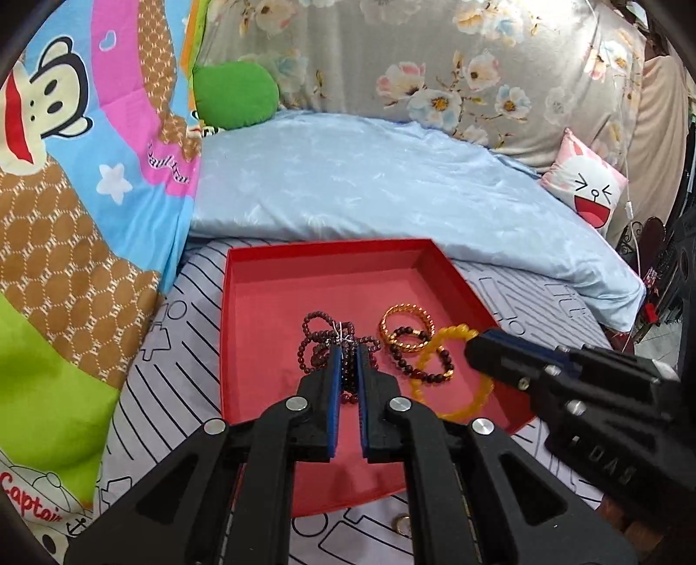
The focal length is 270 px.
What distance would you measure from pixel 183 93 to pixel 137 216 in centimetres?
41.3

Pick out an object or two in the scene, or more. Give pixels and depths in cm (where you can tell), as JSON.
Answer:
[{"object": "pink cushion", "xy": [587, 191]}, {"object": "light blue quilt", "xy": [370, 183], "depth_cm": 45.5}, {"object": "red tray", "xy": [261, 304], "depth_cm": 26.7}]

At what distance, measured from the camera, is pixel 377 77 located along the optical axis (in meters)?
0.772

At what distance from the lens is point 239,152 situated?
0.508 metres

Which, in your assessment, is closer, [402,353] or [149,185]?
[402,353]

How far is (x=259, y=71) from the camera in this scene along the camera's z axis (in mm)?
696

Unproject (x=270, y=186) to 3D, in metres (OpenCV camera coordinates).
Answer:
(-0.121, -0.150, 0.388)

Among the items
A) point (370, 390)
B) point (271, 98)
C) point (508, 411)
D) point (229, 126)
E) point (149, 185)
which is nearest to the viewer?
point (370, 390)

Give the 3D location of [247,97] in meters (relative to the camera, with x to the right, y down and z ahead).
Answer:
(-0.328, -0.604, 0.677)

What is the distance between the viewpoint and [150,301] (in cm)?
23.8

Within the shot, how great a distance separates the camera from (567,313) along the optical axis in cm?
32.8

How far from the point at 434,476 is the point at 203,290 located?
291 mm

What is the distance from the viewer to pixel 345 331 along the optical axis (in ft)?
0.457

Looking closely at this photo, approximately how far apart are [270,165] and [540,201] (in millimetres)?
796

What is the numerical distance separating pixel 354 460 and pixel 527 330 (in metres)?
0.271

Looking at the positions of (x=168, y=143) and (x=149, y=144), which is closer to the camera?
(x=149, y=144)

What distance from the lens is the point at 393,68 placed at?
0.739 meters

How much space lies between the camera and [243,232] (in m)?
0.325
